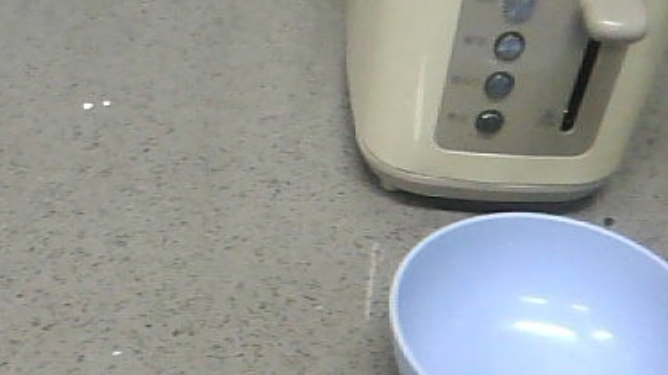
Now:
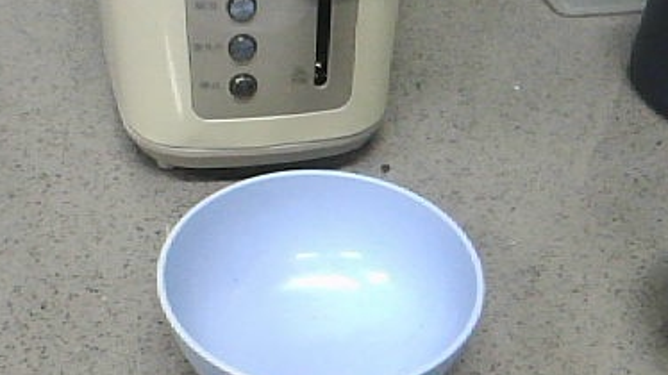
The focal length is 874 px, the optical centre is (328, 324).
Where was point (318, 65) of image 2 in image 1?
[568, 111]
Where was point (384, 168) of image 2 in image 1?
[608, 221]
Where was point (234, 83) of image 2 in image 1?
[482, 117]
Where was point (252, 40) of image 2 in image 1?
[510, 78]
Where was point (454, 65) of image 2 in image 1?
out of view
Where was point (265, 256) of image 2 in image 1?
[484, 293]
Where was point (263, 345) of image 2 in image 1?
out of view
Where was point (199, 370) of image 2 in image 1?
out of view
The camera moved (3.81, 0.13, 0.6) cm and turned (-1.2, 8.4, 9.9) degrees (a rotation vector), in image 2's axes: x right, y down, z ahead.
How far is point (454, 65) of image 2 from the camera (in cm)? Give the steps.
In image 1: out of view, so can't triangulate
Estimated depth ≈ 58.6 cm
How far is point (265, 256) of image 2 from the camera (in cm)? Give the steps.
In image 1: (484, 293)
Lens distortion: small
Corrected for the turn = (484, 293) rotated by (1.2, -8.4, -9.9) degrees = (346, 260)
Shift in x = 346 − 265 = 81 px
Pixels from centre = 346 − 328 = 18 px
Depth = (focal length × move right − pixels from centre × move ahead) / shift = (874 × 3.81 − 18 × 0.6) / 81 = (3329.94 − 10.8) / 81 = 3319.14 / 81 = 41.0 cm
